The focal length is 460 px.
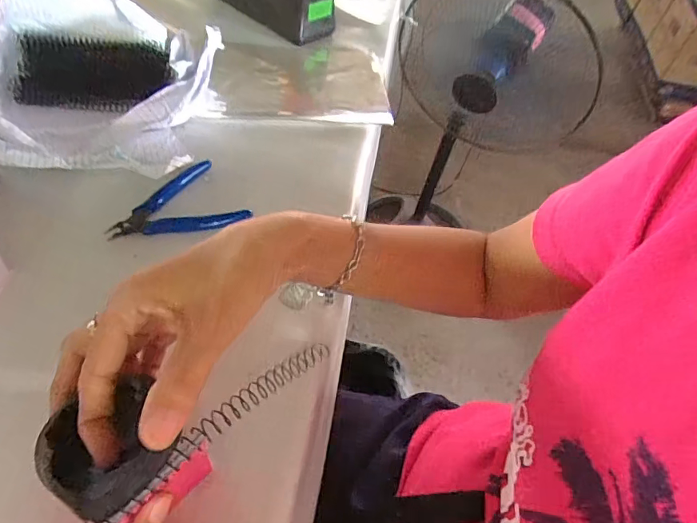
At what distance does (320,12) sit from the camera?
612mm

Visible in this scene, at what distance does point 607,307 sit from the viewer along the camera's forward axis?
24.6cm

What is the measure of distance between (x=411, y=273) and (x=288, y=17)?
1.586ft

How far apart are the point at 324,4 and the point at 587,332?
1.765ft

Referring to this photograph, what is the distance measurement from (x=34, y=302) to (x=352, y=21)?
57.3 cm

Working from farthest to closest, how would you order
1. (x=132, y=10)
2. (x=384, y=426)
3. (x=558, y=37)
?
(x=558, y=37) > (x=132, y=10) > (x=384, y=426)

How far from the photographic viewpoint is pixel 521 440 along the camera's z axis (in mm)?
283

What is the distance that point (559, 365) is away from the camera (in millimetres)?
268

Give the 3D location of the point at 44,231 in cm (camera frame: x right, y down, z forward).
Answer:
(-25.9, -2.5, 37.6)

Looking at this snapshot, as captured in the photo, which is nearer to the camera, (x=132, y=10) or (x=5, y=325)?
(x=5, y=325)

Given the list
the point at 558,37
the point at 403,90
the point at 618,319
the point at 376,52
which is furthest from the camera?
the point at 403,90

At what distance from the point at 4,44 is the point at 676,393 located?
2.123ft

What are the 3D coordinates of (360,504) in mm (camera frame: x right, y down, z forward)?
(9, 209, 400)

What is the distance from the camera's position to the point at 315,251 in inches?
10.71

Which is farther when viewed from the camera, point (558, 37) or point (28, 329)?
point (558, 37)

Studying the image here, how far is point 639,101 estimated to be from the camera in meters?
2.00

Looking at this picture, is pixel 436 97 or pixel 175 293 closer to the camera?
pixel 175 293

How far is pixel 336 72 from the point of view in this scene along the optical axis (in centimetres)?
60.1

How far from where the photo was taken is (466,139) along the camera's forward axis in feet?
3.63

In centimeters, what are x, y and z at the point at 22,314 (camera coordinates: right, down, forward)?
(-24.3, 4.0, 32.9)

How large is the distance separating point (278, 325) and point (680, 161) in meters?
0.25

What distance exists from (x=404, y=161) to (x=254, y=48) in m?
0.91

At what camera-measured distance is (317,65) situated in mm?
599
